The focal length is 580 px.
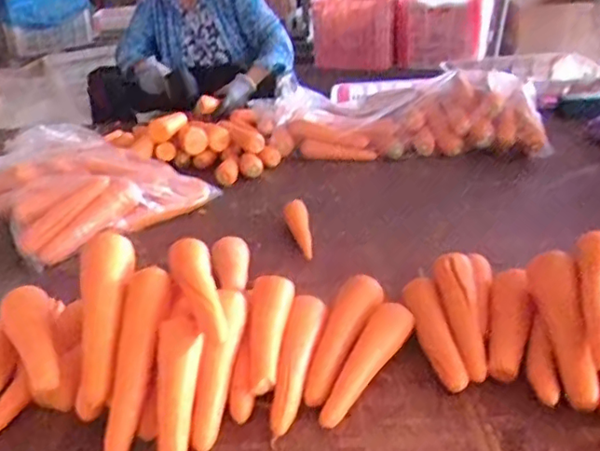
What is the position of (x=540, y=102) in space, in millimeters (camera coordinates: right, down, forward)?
(530, -269, 1281)

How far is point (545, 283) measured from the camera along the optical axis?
70.1 cm

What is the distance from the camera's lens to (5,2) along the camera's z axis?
249.6 cm

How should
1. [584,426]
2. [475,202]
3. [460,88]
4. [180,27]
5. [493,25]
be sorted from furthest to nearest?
[493,25] → [180,27] → [475,202] → [460,88] → [584,426]

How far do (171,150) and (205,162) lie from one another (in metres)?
0.08

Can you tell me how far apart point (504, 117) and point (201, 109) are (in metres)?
0.78

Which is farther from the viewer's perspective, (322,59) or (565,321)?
(322,59)

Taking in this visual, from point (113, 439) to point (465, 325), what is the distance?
16.41 inches

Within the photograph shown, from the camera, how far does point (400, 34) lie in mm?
2236

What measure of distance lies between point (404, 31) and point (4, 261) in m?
1.74

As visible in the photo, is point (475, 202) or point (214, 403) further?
point (475, 202)

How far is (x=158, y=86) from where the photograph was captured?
1.60m

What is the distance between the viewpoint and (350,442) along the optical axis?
0.61 metres

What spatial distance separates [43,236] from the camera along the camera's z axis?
950 mm

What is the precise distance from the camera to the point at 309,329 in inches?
27.87

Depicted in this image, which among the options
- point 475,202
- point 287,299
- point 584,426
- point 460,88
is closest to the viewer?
point 584,426

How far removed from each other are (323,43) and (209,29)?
2.755 ft

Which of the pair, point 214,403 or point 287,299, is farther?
point 287,299

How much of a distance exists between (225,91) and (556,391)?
1.36 metres

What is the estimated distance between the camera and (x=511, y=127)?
1.22 m

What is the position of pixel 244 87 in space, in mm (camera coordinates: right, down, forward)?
(-160, -399, 1680)

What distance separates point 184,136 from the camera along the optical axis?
1.27m

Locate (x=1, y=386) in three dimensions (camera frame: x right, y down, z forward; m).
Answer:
(-0.356, 0.192, 0.695)
